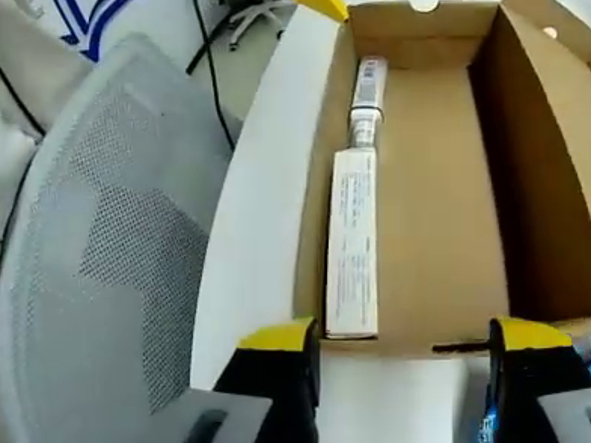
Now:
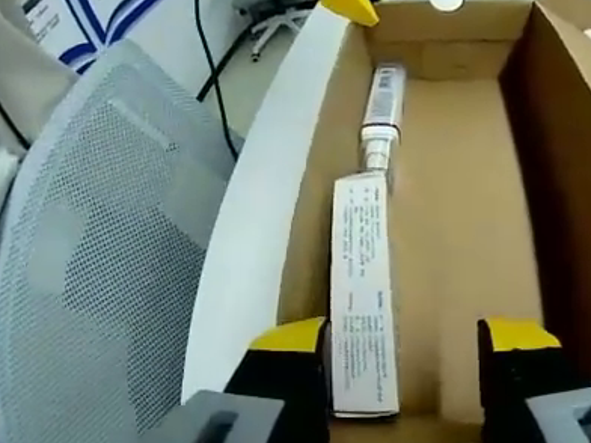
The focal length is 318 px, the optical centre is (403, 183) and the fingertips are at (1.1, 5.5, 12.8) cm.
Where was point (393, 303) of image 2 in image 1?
[377, 249]
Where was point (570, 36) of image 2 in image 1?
[528, 36]
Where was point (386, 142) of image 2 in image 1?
[371, 122]
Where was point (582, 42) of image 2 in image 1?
[540, 40]
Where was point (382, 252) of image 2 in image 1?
[370, 208]
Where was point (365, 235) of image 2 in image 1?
[357, 195]
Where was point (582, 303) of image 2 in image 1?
[536, 254]
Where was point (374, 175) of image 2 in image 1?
[366, 149]
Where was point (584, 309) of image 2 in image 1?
[537, 258]
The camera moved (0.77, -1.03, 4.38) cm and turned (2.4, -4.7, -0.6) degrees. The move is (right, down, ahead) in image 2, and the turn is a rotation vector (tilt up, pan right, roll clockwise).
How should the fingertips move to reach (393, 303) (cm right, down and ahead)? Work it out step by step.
In image 1: (377, 249)
Lens distortion: too large to triangulate
Depth ~ 13.0 cm
Right of the camera ~ -0.4 cm
Down from the camera ~ 5.2 cm
From the fingertips = (right, down, depth) - fingertips = (-0.4, 5.2, 13.0) - (1.1, 5.5, 12.8) = (-1.5, -0.3, 0.2) cm
If I closed now, would that point be between the fingertips? yes
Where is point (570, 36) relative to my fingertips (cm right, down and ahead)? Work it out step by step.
In image 1: (528, 36)
Lens distortion: too large to triangulate
Depth ~ 20.1 cm
Right of the camera ~ 12.8 cm
Down from the camera ~ -11.2 cm
From the fingertips = (right, down, depth) - fingertips = (12.8, -11.2, 20.1) - (1.1, 5.5, 12.8) = (11.7, -16.7, 7.3) cm
If I closed now, would that point be between the fingertips? no
